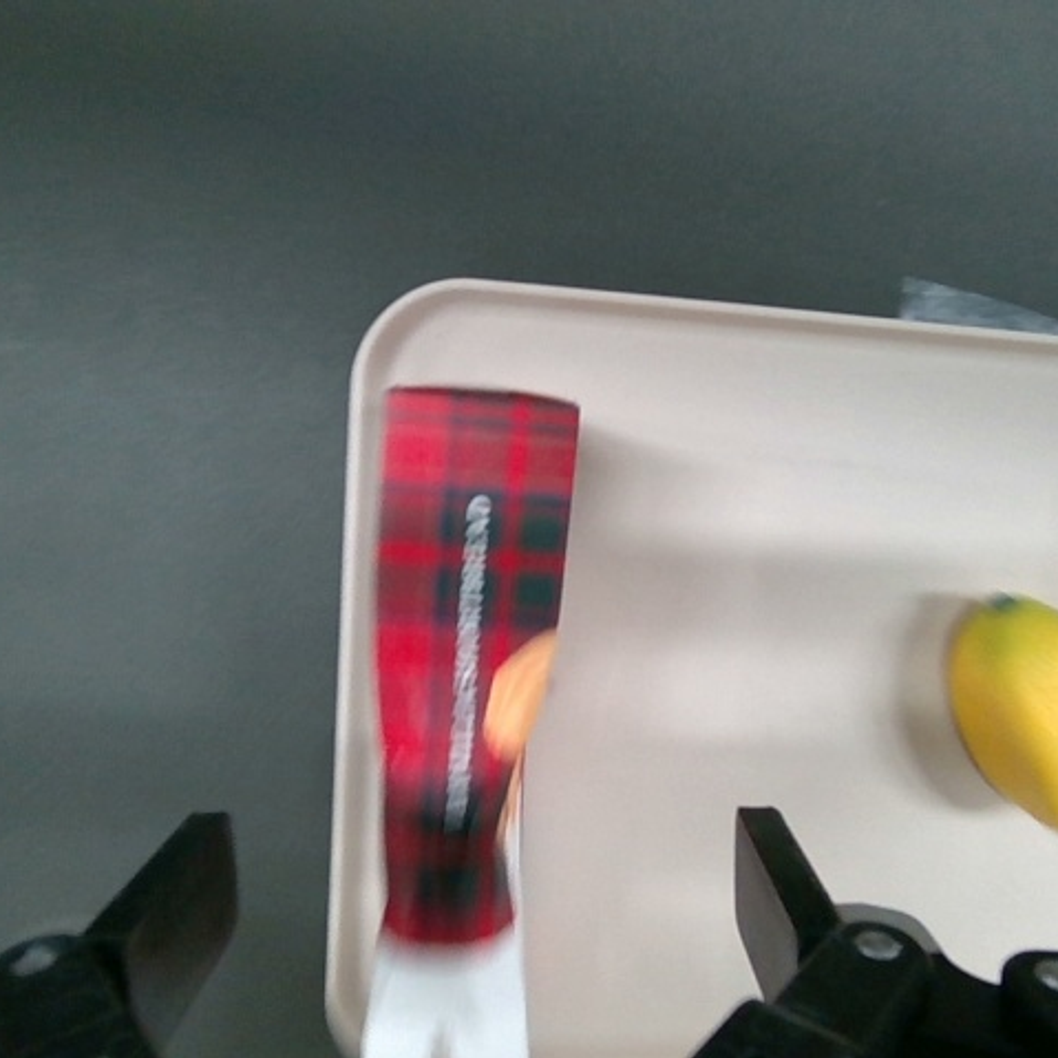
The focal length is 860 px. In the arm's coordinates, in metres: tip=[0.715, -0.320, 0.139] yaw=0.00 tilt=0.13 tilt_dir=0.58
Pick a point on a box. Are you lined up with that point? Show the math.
Box: pixel (473, 688)
Going straight down, the gripper lands at: (474, 772)
Offset right in the picture ≈ 0.001 m
Offset up in the picture ≈ 0.019 m
Picture right, in the arm's axes = (cos(yaw), sin(yaw)) = (cos(0.00), sin(0.00)) = (1.000, 0.000)
Picture up, in the arm's axes = (-sin(yaw), cos(yaw)) = (0.000, 1.000)
Move = offset right × picture right + offset up × picture up = 0.001 × (1.000, 0.000) + 0.019 × (0.000, 1.000) = (0.001, 0.019) m
New position = tip + move = (0.715, -0.320) + (0.001, 0.019) = (0.716, -0.301) m
Distance to move = √(0.001² + 0.019²) = 0.019 m
Lined up (within 0.02 m)? 0.019 < 0.02, so yes
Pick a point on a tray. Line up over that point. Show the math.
Tray: pixel (758, 533)
Going straight down, the gripper lands at: (474, 772)
Offset right in the picture ≈ 0.103 m
Offset up in the picture ≈ 0.041 m
Picture right, in the arm's axes = (cos(yaw), sin(yaw)) = (cos(0.00), sin(0.00)) = (1.000, 0.000)
Picture up, in the arm's axes = (-sin(yaw), cos(yaw)) = (0.000, 1.000)
Move = offset right × picture right + offset up × picture up = 0.103 × (1.000, 0.000) + 0.041 × (0.000, 1.000) = (0.103, 0.041) m
New position = tip + move = (0.715, -0.320) + (0.103, 0.041) = (0.818, -0.279) m
Distance to move = √(0.103² + 0.041²) = 0.111 m
Already lined up (within 0.02 m)? 0.111 ≥ 0.02, so no
